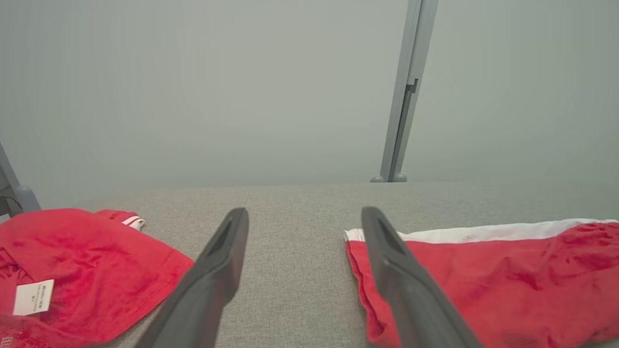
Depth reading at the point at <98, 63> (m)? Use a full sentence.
The estimated depth of the point at <98, 63> from the camera is 0.624 metres.
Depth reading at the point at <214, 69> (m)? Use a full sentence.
The estimated depth of the point at <214, 69> from the camera is 0.660 metres.
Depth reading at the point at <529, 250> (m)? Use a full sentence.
The estimated depth of the point at <529, 250> from the camera is 0.291 metres.
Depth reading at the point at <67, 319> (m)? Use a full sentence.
The estimated depth of the point at <67, 319> from the camera is 0.216 metres.
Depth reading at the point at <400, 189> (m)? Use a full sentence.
The estimated depth of the point at <400, 189> from the camera is 0.484 metres.
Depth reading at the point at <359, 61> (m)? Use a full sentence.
The estimated depth of the point at <359, 61> from the camera is 0.691 metres.
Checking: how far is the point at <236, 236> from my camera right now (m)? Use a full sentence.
The range from the camera to the point at <236, 236> is 0.086 metres.
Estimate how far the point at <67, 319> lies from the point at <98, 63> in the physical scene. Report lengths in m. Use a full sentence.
The point at <98, 63> and the point at <67, 319> sit about 0.601 metres from each other.
